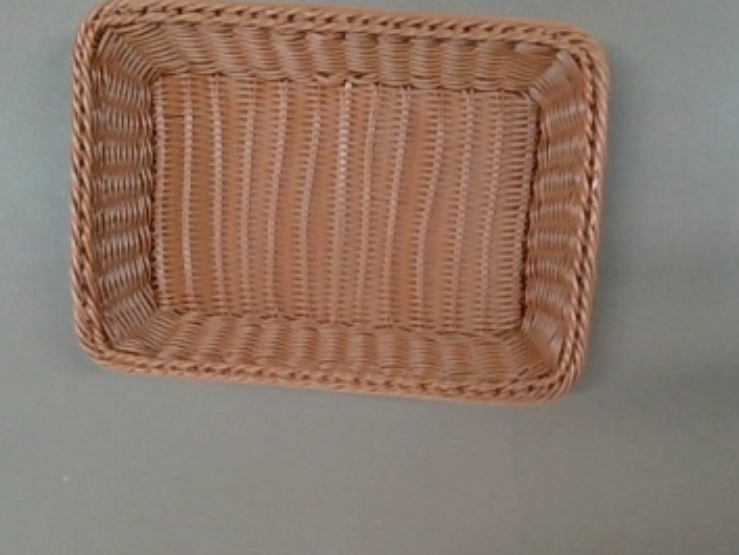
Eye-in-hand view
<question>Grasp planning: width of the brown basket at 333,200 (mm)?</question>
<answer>Roughly 244 mm.</answer>
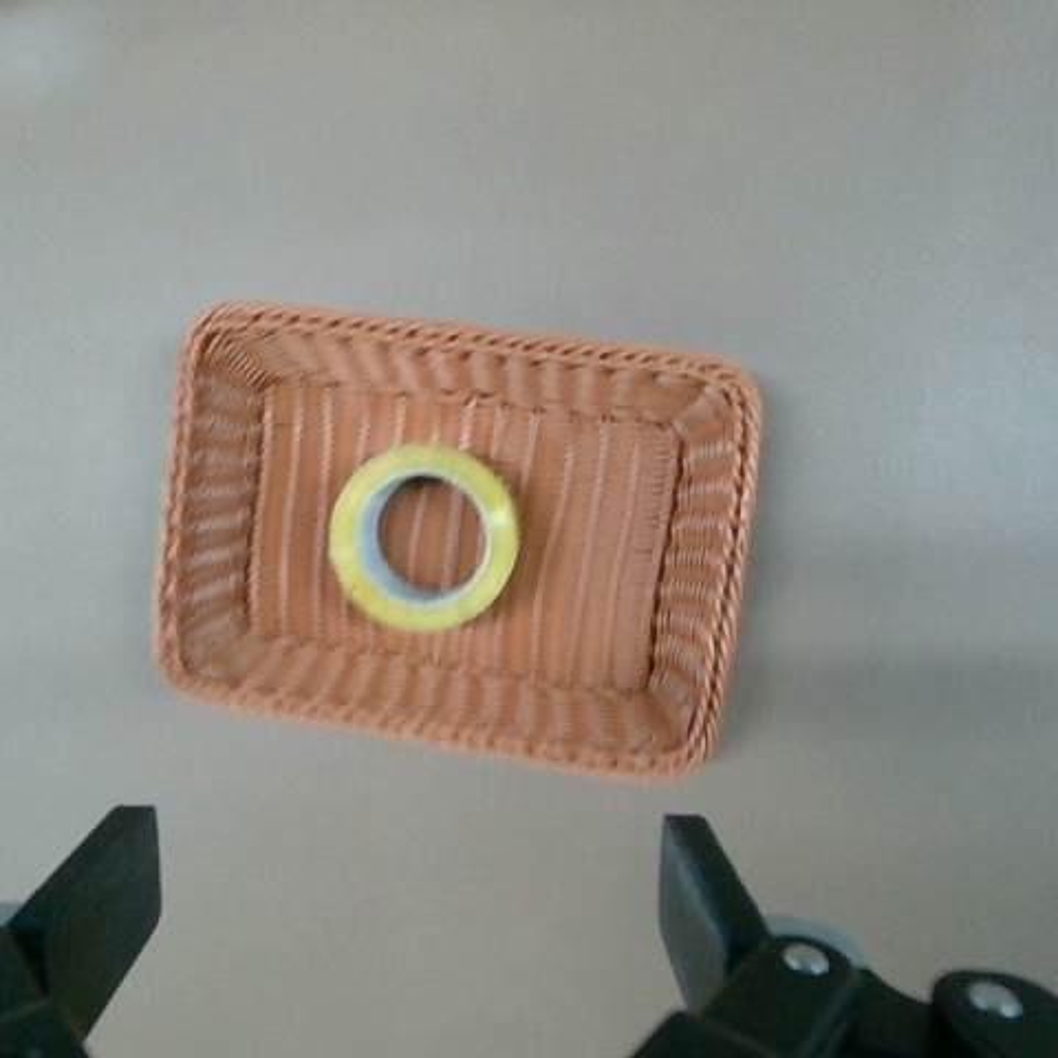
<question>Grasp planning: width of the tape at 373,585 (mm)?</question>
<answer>Roughly 118 mm.</answer>
